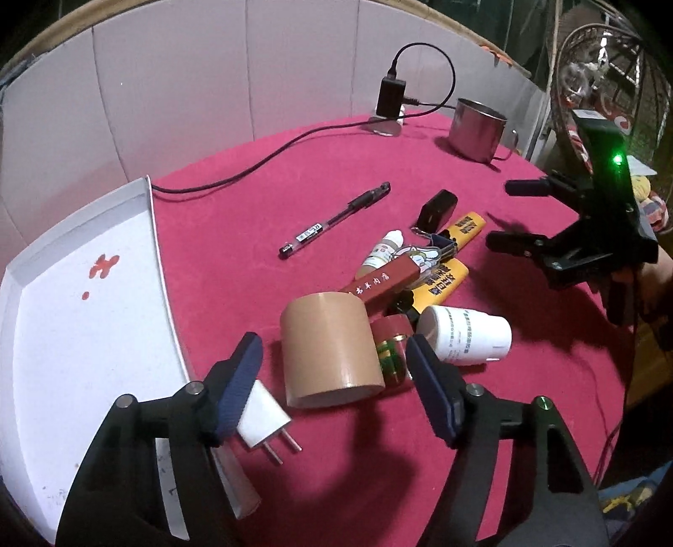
Out of the spot at column 210, row 327 and the spot at column 435, row 402, which one is the farther away?
The spot at column 210, row 327

Tell me which of the spot at column 319, row 335 and the spot at column 374, row 268 sits nearer to the lens.
The spot at column 319, row 335

Could you check which is nearer to the camera, the spot at column 432, row 375 or the spot at column 276, row 339?
The spot at column 432, row 375

